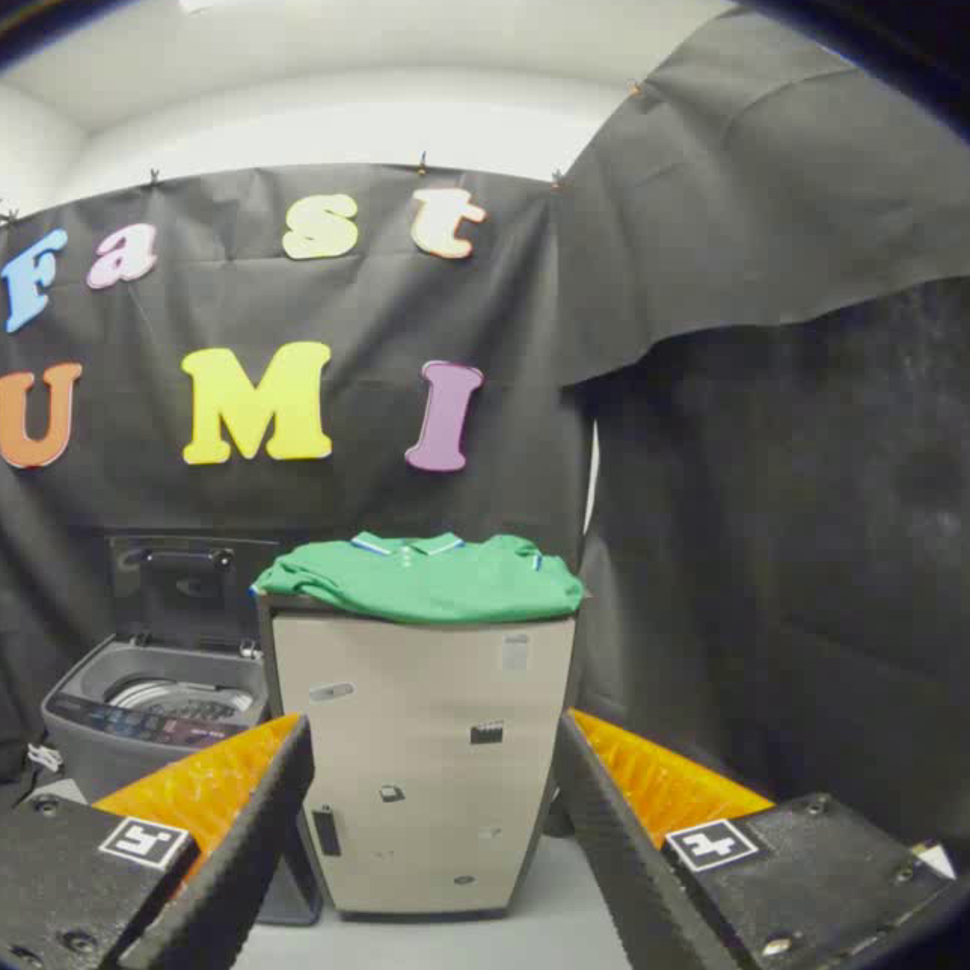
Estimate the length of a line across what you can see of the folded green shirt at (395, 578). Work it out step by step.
Physical span ≈ 39.3 cm
Endpoints: (260, 576), (580, 581)
Span in the image = √((580 - 260)² + (581 - 576)²) = 320 px
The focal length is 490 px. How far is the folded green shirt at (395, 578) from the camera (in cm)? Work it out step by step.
Depth = focal length × physical span / span in the image = 490 × 39.3 / 320 = 60.2 cm
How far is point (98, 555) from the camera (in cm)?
103.4
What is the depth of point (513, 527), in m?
1.173
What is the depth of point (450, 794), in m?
0.576
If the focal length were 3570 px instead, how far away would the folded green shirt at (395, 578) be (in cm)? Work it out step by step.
Depth = focal length × physical span / span in the image = 3570 × 39.3 / 320 = 438.4 cm
